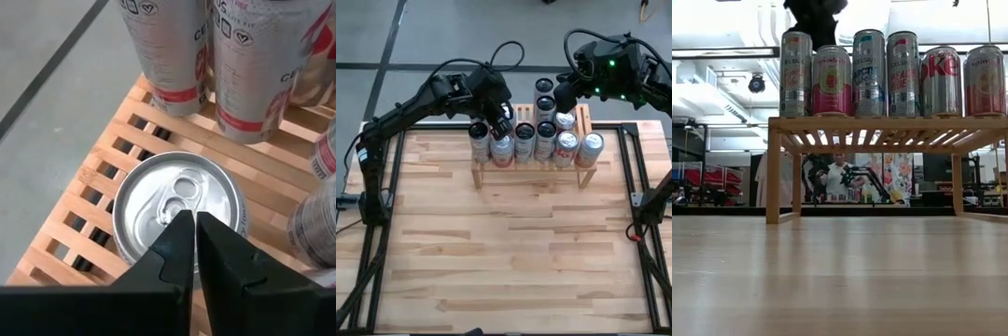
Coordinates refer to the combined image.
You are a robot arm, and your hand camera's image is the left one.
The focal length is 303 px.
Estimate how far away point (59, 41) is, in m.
1.67
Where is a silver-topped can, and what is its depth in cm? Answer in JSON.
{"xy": [149, 202], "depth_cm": 13.3}
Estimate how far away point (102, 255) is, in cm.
24.9
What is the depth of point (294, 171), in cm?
25.1
